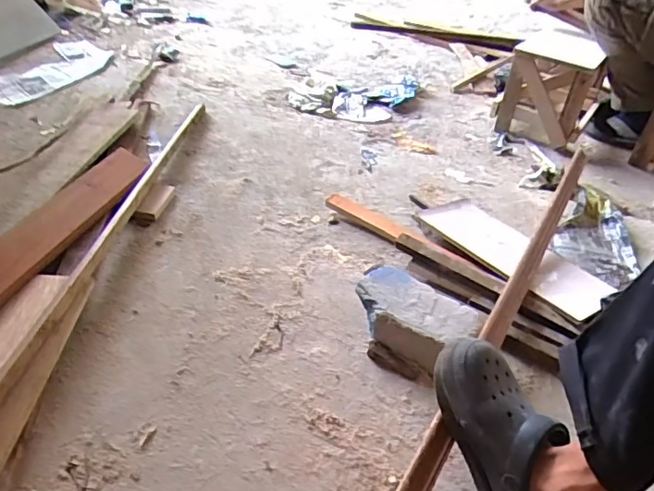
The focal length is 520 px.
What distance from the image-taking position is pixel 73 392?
75.2 centimetres

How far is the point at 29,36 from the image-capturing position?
5.237 ft

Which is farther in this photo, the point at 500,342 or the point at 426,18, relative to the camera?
the point at 426,18

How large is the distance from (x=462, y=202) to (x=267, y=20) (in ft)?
4.480

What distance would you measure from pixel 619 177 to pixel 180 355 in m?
1.298

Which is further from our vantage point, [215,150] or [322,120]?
[322,120]

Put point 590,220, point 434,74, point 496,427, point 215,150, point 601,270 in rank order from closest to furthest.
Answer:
1. point 496,427
2. point 601,270
3. point 590,220
4. point 215,150
5. point 434,74

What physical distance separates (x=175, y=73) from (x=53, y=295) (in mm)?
1043

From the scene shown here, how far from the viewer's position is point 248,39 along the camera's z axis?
1973 mm

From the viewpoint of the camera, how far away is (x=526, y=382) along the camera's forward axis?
0.823m

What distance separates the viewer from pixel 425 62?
2090 millimetres

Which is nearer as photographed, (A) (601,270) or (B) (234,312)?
(B) (234,312)

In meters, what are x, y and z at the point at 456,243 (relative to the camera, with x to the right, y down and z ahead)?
(0.264, -0.004, 1.048)

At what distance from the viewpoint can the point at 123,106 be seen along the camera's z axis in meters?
1.329

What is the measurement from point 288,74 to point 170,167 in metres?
0.772

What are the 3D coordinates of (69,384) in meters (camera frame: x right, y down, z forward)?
(-0.376, 0.203, 0.761)

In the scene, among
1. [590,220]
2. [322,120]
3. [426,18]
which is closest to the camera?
[590,220]

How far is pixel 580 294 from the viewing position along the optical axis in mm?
938

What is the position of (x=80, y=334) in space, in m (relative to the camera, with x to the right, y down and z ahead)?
(-0.397, 0.143, 0.837)

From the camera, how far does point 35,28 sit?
1589 millimetres

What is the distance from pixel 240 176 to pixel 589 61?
127.7 cm

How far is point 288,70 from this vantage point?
1.850 metres

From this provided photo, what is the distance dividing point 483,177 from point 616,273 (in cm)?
41.8
